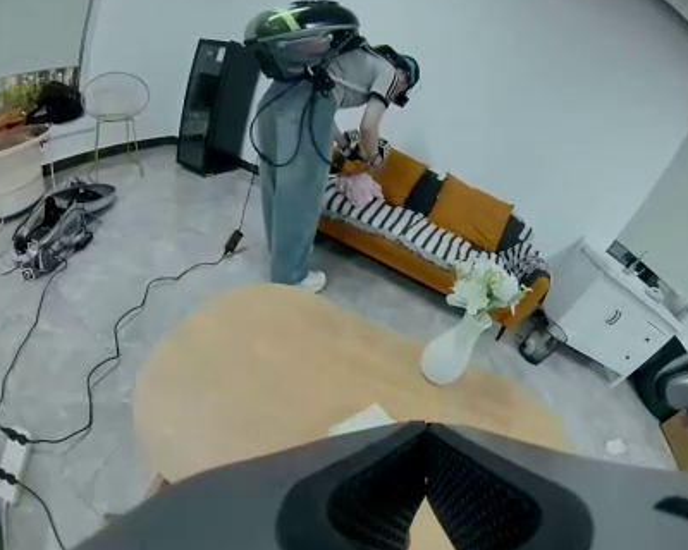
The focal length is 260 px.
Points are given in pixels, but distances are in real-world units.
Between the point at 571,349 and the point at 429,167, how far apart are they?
75.78 inches

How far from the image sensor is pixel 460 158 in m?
1.62

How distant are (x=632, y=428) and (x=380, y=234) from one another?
242.8 cm

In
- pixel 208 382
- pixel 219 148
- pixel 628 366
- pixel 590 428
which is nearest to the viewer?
pixel 208 382

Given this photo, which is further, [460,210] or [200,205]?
[200,205]

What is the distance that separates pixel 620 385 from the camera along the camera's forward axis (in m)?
1.34

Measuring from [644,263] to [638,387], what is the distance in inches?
50.62

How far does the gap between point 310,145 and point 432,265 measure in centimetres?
83.3

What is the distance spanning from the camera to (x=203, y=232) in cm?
153.3

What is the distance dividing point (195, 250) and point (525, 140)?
6.893ft

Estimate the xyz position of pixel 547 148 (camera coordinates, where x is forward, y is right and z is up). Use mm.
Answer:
(1314, 1290, 908)

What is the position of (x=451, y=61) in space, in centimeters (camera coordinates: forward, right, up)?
(137.1, 59.8, 143.9)

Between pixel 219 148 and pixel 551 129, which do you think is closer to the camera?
pixel 551 129

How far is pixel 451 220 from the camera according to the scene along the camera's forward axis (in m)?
1.59

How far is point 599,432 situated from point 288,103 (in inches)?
96.56

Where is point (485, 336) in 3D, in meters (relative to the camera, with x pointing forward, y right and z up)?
(1.459, 0.894, -0.390)

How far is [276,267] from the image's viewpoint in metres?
1.27

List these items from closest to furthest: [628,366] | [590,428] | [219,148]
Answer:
[590,428], [628,366], [219,148]

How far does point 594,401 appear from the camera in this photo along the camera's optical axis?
1.17 metres

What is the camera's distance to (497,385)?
1.856 ft

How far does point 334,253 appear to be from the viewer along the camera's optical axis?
1724mm

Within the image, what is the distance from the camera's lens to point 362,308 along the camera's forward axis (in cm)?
137.4

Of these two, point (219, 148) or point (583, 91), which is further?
point (219, 148)
